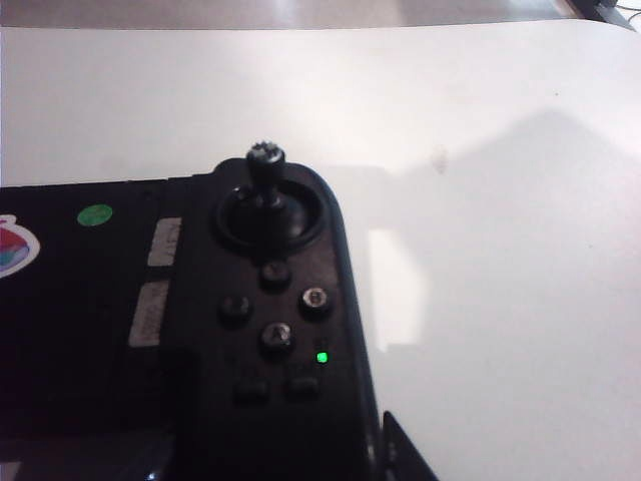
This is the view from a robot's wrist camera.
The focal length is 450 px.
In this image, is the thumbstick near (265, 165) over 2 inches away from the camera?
yes

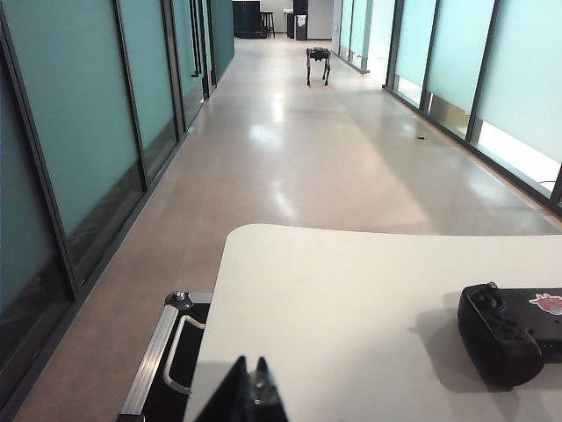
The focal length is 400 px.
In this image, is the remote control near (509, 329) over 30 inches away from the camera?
no

